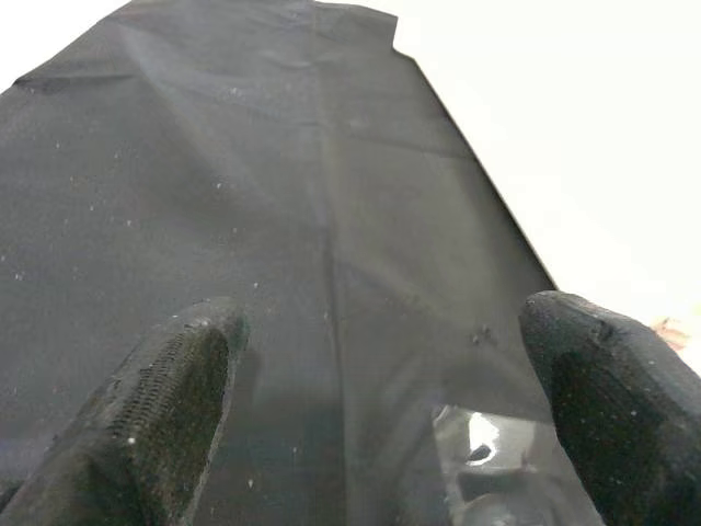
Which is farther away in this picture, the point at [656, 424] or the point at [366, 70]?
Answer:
My answer is the point at [366, 70].
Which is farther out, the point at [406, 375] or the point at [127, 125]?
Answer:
Looks like the point at [127, 125].
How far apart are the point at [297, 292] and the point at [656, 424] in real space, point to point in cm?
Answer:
Somewhere around 15.3 centimeters.
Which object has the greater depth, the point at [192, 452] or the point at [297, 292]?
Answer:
It's the point at [297, 292].
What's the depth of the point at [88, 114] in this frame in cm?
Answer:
25.3 centimeters, roughly.
